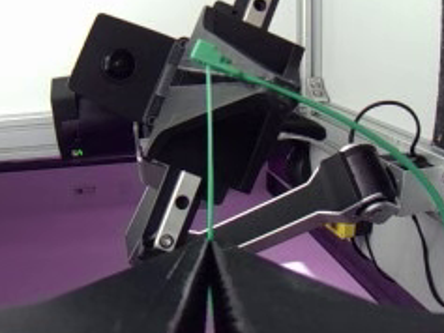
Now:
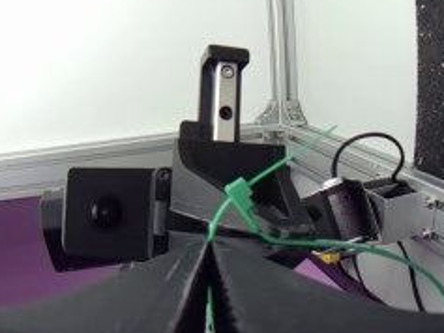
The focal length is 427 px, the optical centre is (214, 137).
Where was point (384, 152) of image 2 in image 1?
[403, 128]
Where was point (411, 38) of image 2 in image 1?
[435, 17]
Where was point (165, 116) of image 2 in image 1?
hidden
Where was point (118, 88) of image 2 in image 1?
hidden
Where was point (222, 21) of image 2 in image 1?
out of view
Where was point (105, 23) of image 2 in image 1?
out of view
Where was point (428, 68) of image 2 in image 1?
out of view
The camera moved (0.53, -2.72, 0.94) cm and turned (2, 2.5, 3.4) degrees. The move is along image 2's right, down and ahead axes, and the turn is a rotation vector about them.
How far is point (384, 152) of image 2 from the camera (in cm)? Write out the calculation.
Match in image 1: (403, 128)
Lens distortion: too large to triangulate
Depth ~ 57.1 cm
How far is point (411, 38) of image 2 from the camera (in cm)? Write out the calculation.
Match in image 1: (435, 17)
Lens distortion: too large to triangulate
Depth ~ 48.4 cm
